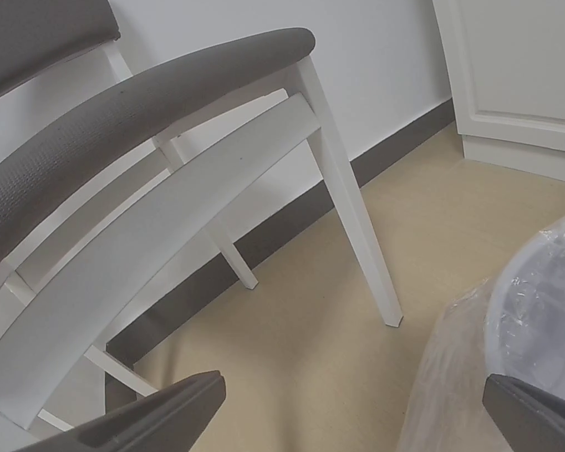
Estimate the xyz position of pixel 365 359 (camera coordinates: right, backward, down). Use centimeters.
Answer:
(12.7, -41.8, 21.4)

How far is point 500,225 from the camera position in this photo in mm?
483

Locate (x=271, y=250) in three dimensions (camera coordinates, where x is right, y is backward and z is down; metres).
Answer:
(-0.029, -0.768, 0.064)

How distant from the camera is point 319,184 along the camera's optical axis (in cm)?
78.2

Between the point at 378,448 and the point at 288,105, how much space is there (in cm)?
42.0

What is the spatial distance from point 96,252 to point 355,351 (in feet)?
1.356

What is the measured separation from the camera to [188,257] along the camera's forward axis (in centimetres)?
68.0

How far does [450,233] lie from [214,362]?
56.7 centimetres

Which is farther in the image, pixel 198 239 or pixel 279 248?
pixel 279 248

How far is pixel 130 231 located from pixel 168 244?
1.02 inches

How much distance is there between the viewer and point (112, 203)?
1.499 ft

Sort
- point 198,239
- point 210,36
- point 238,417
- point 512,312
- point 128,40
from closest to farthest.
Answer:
point 512,312 → point 238,417 → point 128,40 → point 210,36 → point 198,239

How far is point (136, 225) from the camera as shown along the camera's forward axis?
158 mm

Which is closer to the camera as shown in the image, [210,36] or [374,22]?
[210,36]

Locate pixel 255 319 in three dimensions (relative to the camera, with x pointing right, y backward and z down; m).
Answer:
(-0.063, -0.611, 0.199)

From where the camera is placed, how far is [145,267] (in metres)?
0.164

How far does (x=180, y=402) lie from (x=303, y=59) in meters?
0.264

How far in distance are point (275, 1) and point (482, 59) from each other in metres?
0.495

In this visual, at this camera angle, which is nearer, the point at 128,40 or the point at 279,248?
the point at 128,40

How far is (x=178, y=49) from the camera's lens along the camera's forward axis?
542 mm

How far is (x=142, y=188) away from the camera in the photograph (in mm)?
601

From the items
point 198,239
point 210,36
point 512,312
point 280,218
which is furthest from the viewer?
point 280,218

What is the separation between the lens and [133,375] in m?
0.485
